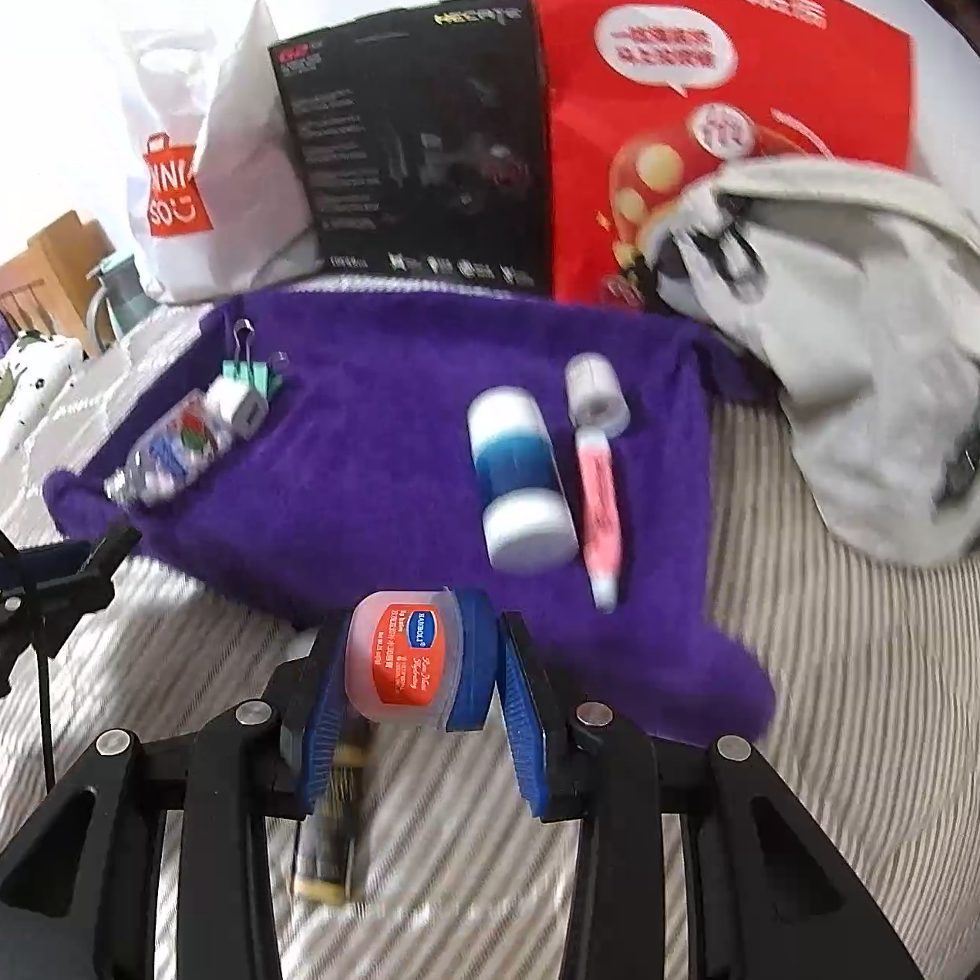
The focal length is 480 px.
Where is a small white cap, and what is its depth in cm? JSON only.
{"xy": [528, 525], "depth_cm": 17.4}
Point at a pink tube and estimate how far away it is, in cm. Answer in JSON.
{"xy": [601, 522], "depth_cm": 19.0}
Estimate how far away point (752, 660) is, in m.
0.130
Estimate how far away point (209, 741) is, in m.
0.068
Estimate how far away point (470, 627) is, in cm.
10.8
